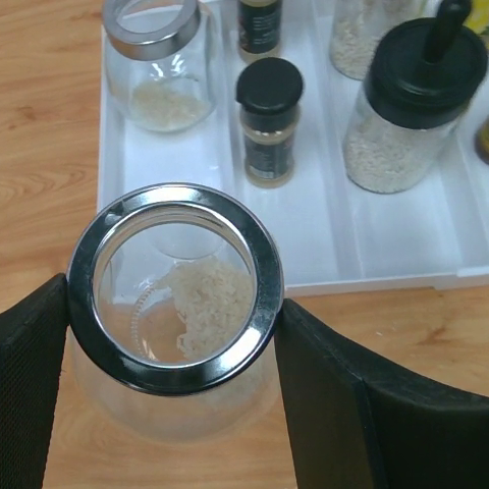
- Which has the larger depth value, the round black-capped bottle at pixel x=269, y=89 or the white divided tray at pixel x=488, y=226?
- the white divided tray
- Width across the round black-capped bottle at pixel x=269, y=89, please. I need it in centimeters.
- 3.6 cm
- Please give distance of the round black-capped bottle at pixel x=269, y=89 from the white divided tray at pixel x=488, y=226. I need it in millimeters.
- 189 mm
